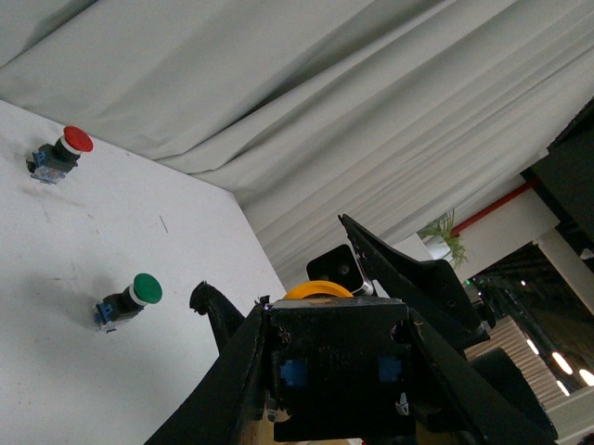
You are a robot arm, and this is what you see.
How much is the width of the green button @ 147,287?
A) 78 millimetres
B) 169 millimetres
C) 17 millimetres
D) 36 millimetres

D) 36 millimetres

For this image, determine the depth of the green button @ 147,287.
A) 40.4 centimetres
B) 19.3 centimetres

A) 40.4 centimetres

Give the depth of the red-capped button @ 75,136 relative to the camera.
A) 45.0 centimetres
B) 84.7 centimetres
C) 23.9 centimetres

A) 45.0 centimetres

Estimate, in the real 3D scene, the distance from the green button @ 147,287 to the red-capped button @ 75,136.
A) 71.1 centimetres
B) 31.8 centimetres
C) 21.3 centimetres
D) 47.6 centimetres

C) 21.3 centimetres

